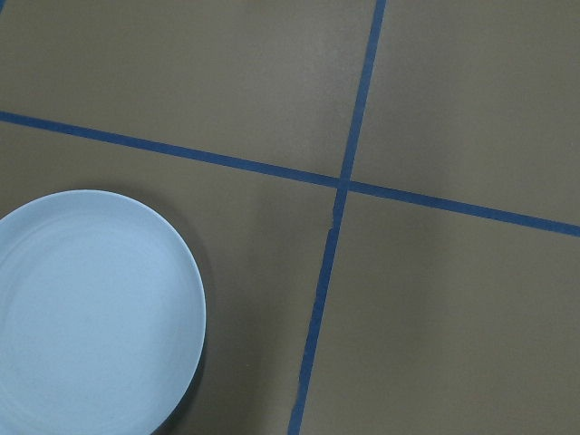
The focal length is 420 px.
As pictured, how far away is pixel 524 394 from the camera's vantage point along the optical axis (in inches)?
14.32

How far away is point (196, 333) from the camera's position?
36.5 centimetres

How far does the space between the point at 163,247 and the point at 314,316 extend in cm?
15.3

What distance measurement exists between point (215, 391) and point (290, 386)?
0.218 feet

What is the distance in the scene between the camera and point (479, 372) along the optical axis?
0.368m

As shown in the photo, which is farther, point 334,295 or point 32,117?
point 32,117

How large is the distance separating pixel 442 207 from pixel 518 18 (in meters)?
0.226

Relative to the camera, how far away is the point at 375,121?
1.373ft

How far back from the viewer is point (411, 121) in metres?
0.418

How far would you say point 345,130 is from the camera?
0.417 meters

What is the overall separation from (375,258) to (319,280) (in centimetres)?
5.6

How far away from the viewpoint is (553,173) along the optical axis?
0.404 meters

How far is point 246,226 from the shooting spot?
0.400 metres

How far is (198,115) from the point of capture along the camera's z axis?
1.390ft

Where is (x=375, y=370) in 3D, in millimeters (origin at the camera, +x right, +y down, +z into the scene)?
(75, 136, 371)

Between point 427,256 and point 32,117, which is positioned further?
point 32,117

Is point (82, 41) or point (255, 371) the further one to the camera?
point (82, 41)

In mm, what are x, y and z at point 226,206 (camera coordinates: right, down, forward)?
(-63, -10, 404)

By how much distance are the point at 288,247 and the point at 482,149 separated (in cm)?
21.3

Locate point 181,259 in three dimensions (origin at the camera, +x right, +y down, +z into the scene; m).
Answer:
(-0.099, 0.039, 0.379)

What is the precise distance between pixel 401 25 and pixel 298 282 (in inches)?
11.36
